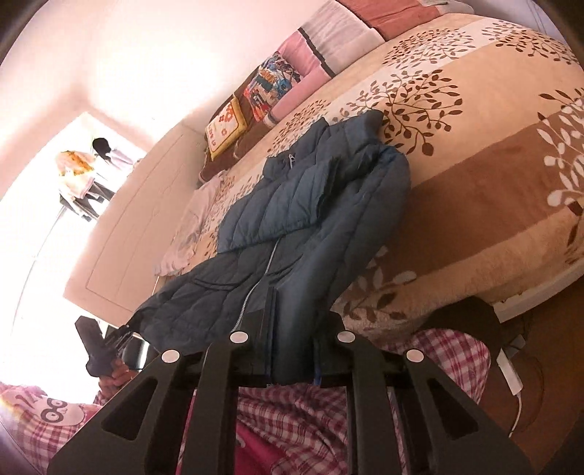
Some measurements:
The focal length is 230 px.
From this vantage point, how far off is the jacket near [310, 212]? 36.6 centimetres.
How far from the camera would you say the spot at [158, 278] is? 114.1 centimetres.
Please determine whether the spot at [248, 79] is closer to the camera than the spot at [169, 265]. No.
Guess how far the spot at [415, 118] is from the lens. 33.9 centimetres.
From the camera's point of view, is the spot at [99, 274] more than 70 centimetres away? Yes.
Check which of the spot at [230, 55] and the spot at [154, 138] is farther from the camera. The spot at [154, 138].
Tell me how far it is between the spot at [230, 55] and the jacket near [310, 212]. 164.4 centimetres.
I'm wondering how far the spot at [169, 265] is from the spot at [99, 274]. 44.1 centimetres.
